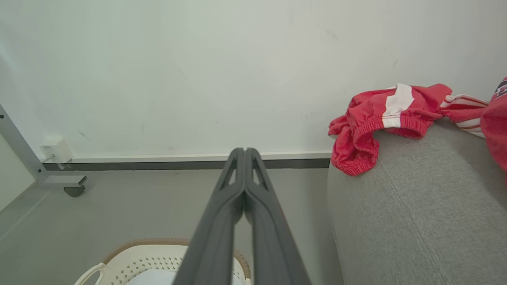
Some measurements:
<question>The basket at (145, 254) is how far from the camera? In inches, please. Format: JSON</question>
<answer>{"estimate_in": 19.2}</answer>
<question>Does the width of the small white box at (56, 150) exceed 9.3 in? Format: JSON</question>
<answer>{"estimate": false}</answer>
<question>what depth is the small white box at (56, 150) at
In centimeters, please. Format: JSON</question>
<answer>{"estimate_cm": 89.2}</answer>
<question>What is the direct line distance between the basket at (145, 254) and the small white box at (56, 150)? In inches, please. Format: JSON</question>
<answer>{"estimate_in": 27.7}</answer>
